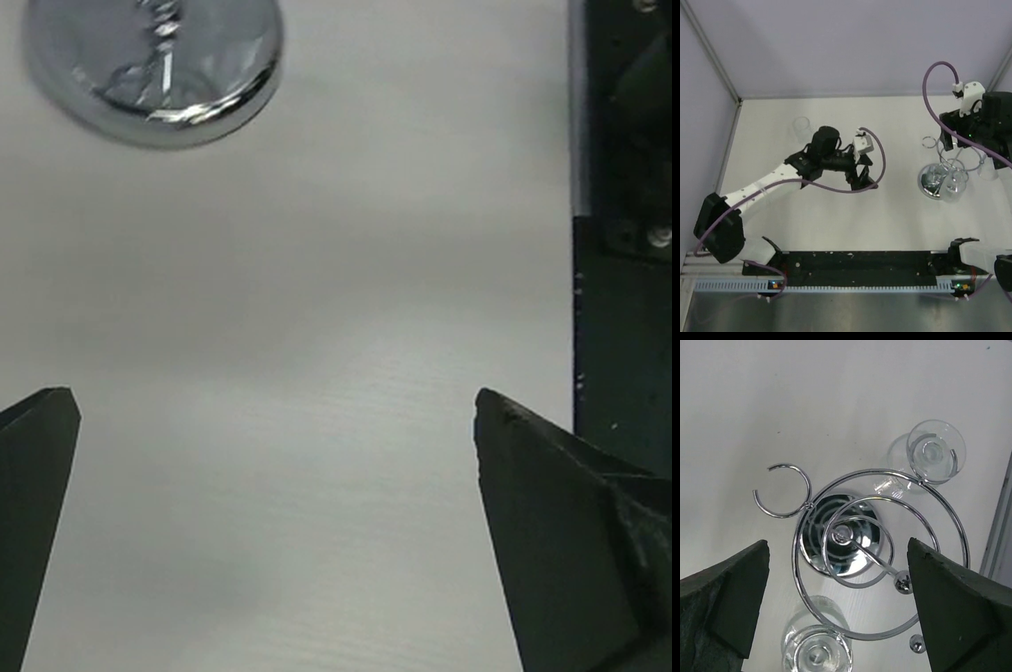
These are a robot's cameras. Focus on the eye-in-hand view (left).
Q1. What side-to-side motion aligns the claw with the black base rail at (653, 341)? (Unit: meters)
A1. Right: 0.216 meters.

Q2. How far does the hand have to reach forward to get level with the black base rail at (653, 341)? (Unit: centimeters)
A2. 16.3 centimeters.

